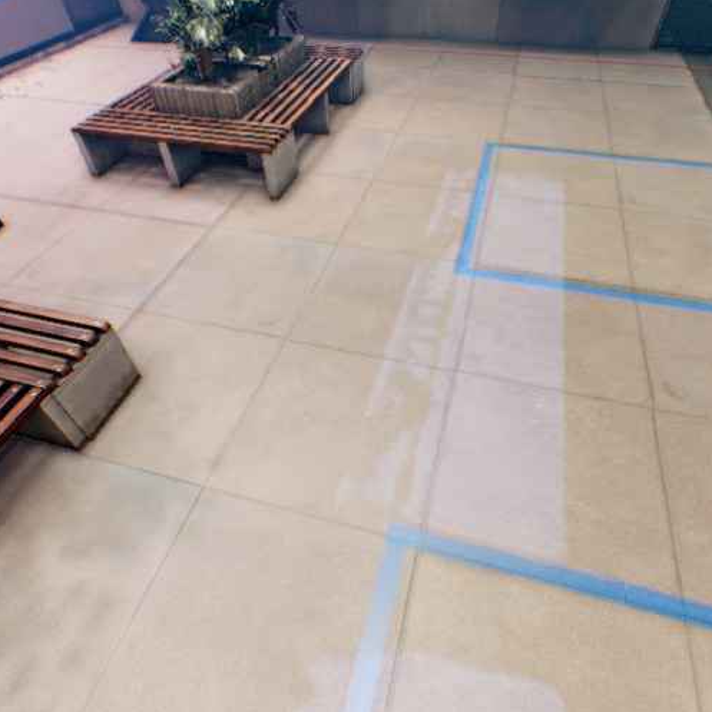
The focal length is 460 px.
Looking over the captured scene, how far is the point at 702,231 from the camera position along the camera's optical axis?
5.09m

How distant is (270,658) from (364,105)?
26.3 feet

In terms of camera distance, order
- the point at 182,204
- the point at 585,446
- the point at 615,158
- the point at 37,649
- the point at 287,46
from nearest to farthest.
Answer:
1. the point at 37,649
2. the point at 585,446
3. the point at 182,204
4. the point at 615,158
5. the point at 287,46

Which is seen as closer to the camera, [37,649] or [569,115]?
[37,649]

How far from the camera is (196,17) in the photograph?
556 centimetres

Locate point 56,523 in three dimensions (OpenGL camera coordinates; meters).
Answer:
(-1.94, -1.09, -2.93)

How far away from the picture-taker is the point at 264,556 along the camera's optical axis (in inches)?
108

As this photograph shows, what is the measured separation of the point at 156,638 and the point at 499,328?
341 centimetres

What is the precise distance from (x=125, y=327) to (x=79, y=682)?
282 centimetres

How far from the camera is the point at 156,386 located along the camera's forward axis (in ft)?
12.2

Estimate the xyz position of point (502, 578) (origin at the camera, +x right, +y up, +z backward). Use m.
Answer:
(0.86, -1.32, -2.62)

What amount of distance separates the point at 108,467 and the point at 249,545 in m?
1.23

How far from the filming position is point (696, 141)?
21.9 feet

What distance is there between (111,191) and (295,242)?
2.76 metres

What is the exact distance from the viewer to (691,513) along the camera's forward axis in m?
2.86

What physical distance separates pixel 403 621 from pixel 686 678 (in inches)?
58.1

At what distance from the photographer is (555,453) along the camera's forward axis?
10.5 ft

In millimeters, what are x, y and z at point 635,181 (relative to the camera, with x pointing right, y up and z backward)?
(3531, 2188, -5908)

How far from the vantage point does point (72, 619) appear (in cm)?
252

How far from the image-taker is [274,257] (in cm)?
494

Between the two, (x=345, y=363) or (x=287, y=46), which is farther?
(x=287, y=46)

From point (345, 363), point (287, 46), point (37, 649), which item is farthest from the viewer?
point (287, 46)

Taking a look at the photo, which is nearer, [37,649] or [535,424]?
[37,649]
